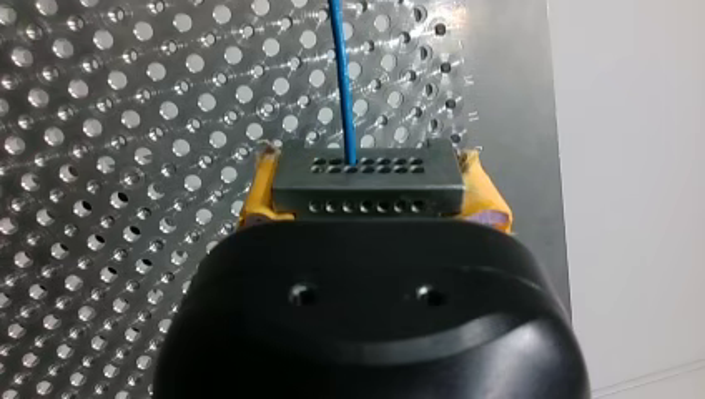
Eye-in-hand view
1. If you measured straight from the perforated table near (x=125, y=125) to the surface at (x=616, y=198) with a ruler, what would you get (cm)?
107.8 cm
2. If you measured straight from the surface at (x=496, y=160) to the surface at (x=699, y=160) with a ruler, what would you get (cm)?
104.4 cm
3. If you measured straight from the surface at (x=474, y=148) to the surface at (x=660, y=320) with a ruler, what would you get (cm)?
116.9 cm
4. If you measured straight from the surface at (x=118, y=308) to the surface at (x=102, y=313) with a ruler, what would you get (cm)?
0.9 cm
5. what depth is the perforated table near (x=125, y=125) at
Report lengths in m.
0.264 m
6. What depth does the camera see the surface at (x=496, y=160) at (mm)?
298 mm
